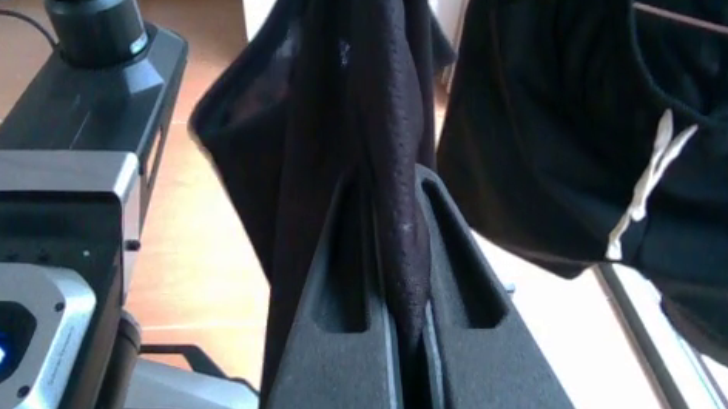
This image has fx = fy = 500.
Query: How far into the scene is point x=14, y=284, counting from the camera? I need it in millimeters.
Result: 363 mm
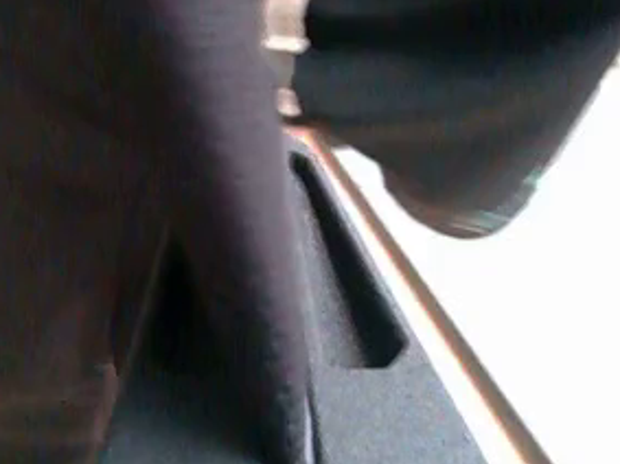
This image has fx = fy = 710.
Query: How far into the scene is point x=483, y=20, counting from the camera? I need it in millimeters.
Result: 467 mm
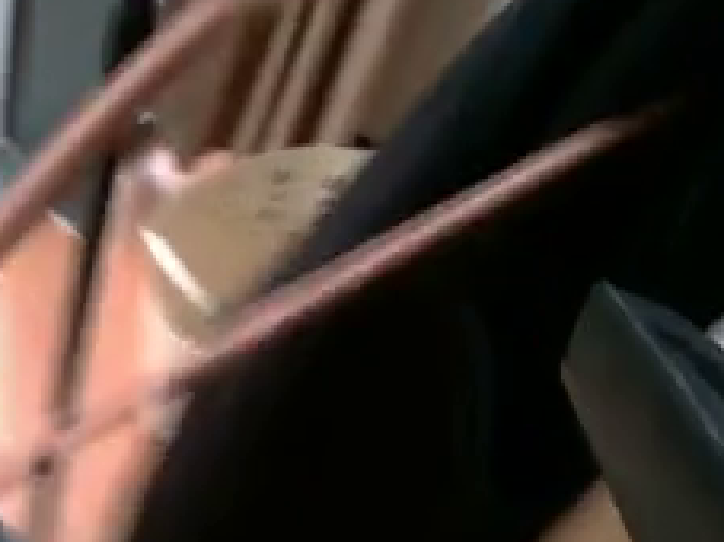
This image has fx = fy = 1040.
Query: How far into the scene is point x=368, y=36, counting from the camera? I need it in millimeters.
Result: 1380 mm
